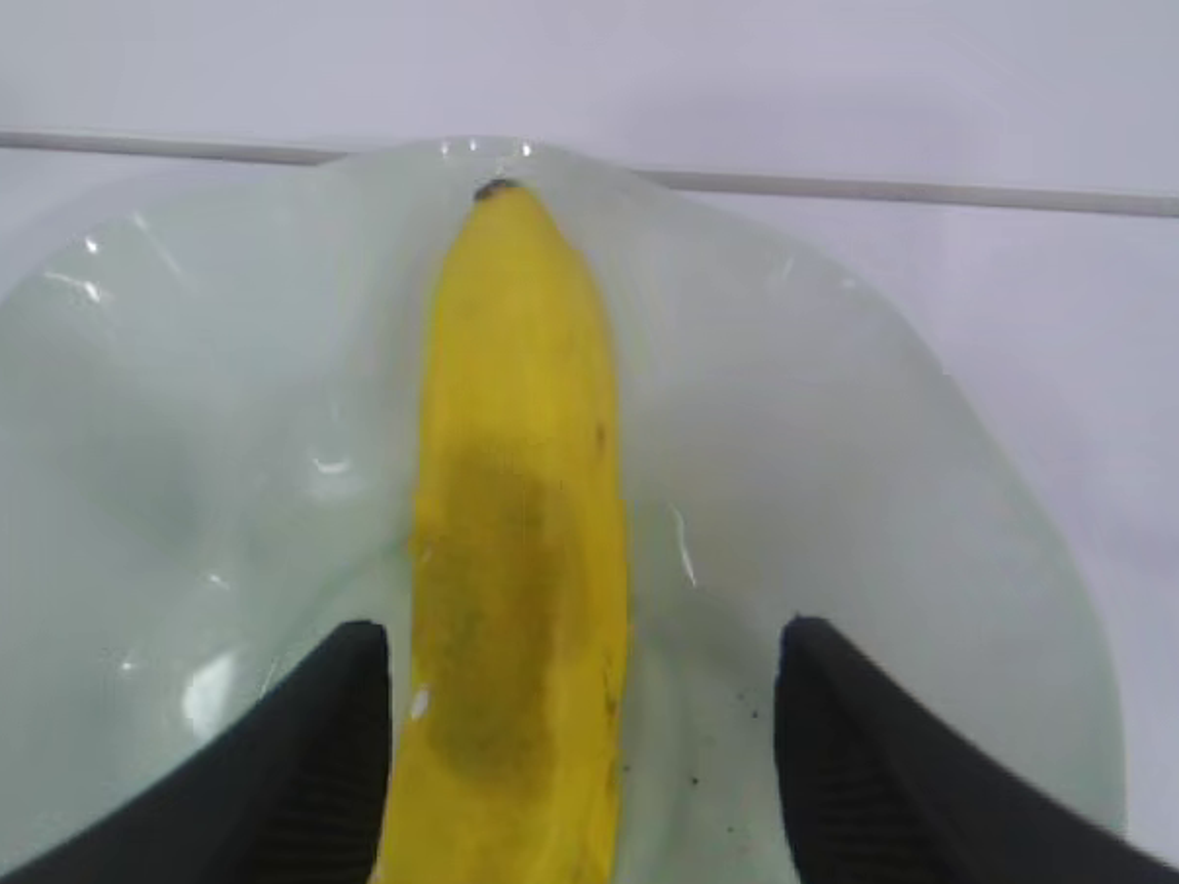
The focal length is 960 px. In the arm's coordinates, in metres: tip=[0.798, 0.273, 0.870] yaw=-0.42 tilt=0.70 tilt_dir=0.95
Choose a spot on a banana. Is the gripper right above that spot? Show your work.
Banana: pixel (520, 566)
Going straight down, the gripper lands at: (544, 703)
Offset right in the image ≈ -0.005 m
Offset up in the image ≈ 0.022 m
Image right, in the arm's axes = (cos(yaw), sin(yaw)) = (cos(-0.42), sin(-0.42)) = (0.913, -0.408)
Image up, in the arm's axes = (-sin(yaw), cos(yaw)) = (0.408, 0.913)
Move = offset right · image right + offset up · image up = -0.005 · (0.913, -0.408) + 0.022 · (0.408, 0.913) = (0.004, 0.022) m
New position = tip + move = (0.798, 0.273) + (0.004, 0.022) = (0.802, 0.295) m
Length of the move = √(0.004² + 0.022²) = 0.022 m
Lined up (within 0.02 m)? 0.022 ≥ 0.02, so no
